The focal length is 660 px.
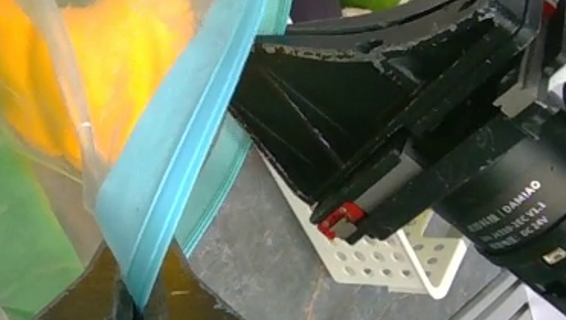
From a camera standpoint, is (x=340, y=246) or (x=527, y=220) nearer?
(x=527, y=220)

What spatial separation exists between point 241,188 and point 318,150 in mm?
214

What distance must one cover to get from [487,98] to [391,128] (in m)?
0.030

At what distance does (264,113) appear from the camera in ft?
0.854

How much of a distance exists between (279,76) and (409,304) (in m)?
0.415

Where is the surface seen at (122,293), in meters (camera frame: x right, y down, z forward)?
(-0.025, 0.021, 0.099)

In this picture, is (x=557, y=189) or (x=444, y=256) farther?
(x=444, y=256)

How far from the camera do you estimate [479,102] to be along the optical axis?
0.217 metres

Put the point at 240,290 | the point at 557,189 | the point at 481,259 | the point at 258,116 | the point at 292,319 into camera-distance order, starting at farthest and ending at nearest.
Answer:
1. the point at 481,259
2. the point at 292,319
3. the point at 240,290
4. the point at 258,116
5. the point at 557,189

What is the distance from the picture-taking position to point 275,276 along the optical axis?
0.480 metres

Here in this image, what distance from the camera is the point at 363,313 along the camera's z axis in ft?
1.829

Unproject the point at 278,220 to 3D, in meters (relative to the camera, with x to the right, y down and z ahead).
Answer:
(-0.005, 0.044, 0.490)

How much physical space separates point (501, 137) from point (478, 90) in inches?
0.67

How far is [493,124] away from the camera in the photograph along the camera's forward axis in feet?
0.675

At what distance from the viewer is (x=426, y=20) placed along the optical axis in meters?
0.225

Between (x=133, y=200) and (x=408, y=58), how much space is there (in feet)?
0.416

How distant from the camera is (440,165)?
218 mm

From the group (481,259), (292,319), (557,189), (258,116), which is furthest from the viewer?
(481,259)

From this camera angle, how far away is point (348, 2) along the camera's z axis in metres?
0.535

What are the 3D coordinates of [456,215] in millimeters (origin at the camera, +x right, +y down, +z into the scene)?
(56, 18, 236)

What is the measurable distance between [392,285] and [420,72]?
0.968 ft

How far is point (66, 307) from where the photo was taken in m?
0.091
